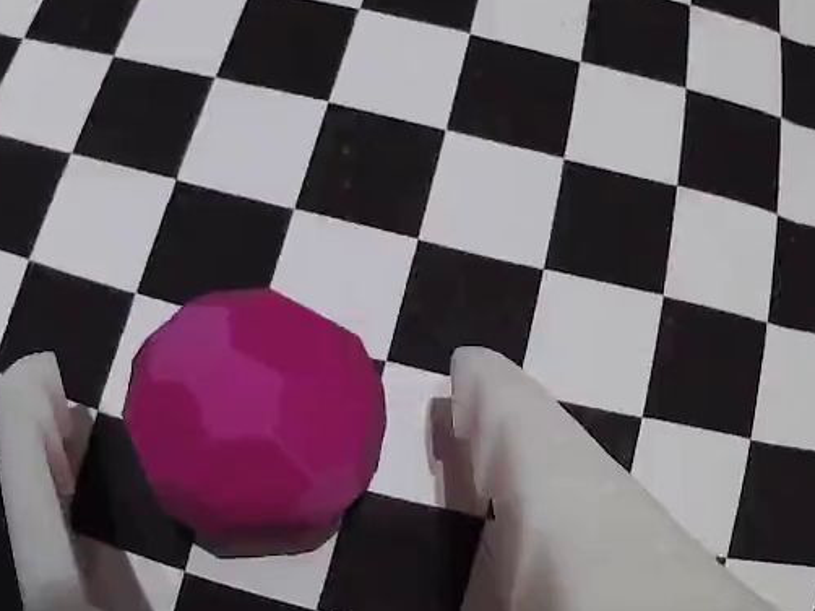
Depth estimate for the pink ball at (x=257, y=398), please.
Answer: 9.8cm.
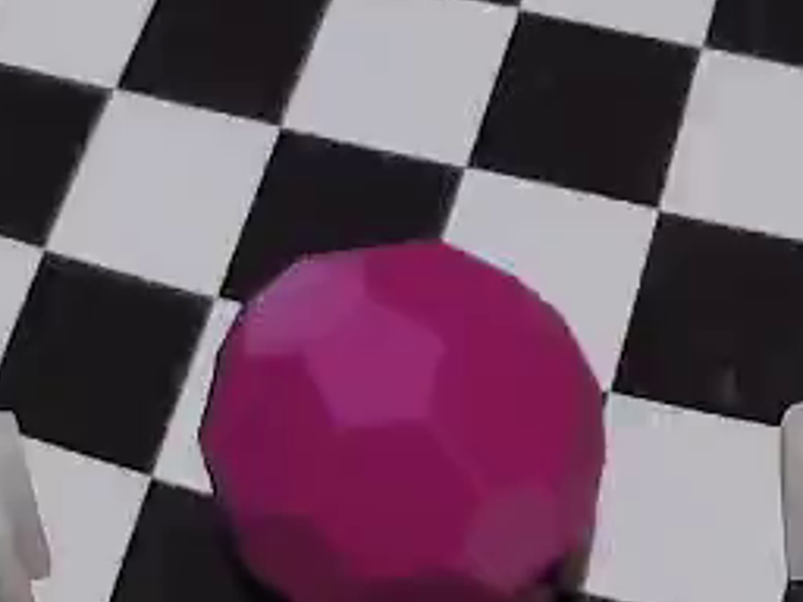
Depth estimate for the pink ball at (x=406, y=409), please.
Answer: 12.8cm.
